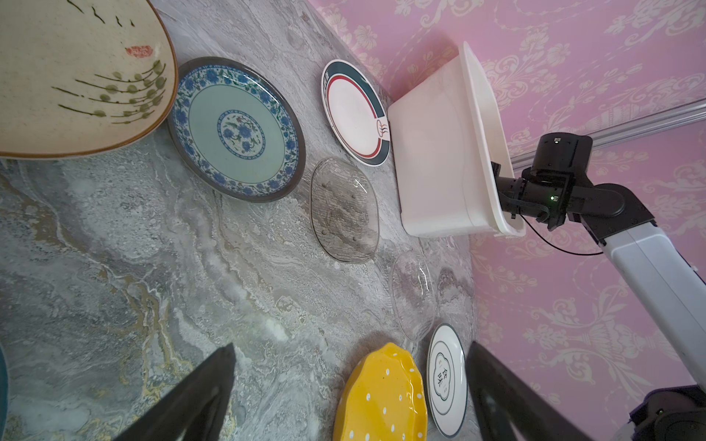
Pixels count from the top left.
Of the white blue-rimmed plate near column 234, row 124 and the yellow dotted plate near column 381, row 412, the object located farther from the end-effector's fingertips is the yellow dotted plate.
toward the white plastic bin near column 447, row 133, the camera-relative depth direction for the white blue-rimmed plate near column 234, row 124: farther
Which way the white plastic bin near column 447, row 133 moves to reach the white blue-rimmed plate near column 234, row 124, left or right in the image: left.
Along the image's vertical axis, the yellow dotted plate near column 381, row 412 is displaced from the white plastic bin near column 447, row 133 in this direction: down.
